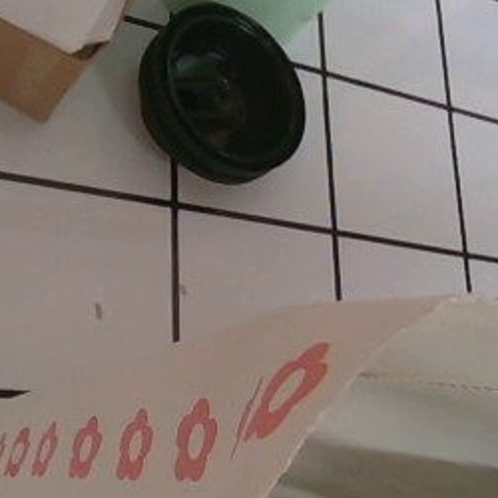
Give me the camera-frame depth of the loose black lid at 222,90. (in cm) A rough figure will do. It's 41 cm away.
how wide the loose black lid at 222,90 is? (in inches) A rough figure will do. Just about 4 in.
